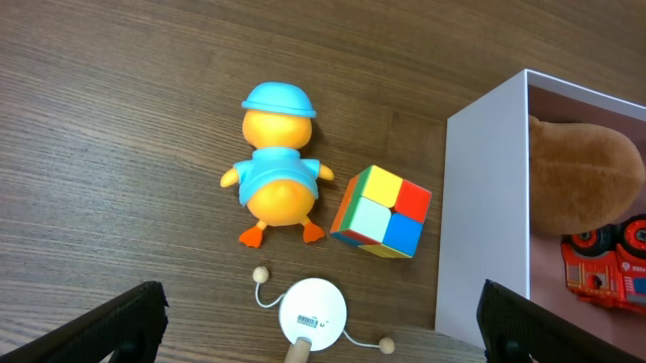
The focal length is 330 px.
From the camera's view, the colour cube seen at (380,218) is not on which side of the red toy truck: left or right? Right.
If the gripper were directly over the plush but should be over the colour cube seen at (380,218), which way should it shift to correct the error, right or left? Left.
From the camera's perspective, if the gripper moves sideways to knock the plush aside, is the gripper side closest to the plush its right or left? Right.
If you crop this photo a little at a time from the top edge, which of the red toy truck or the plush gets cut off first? The plush.
